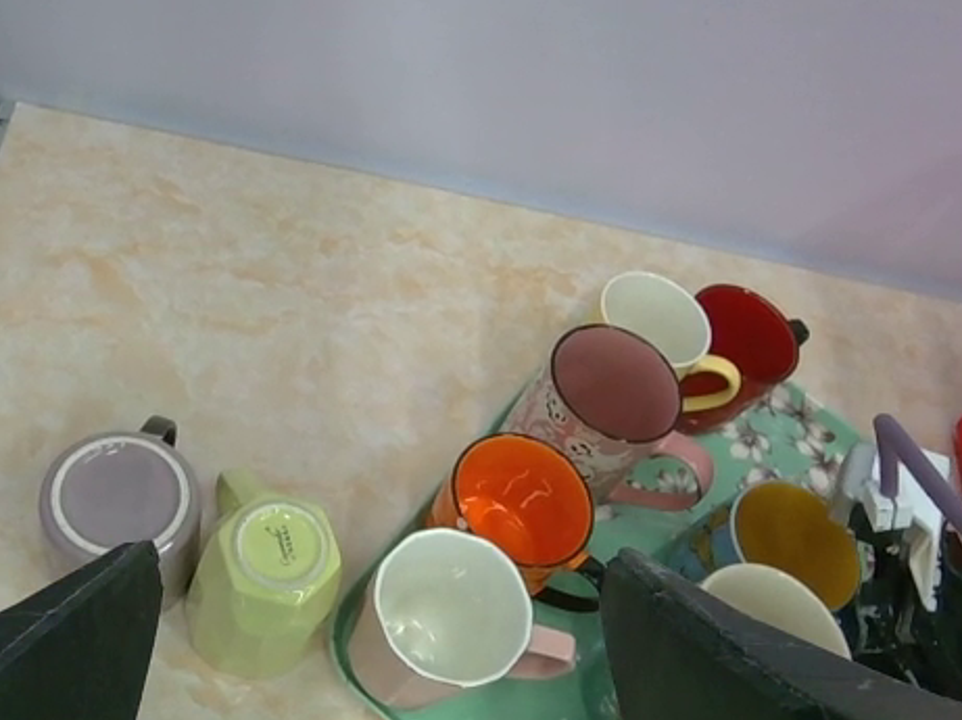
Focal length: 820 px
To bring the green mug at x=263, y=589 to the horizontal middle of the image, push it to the right.
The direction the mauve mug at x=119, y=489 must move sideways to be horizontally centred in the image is right.
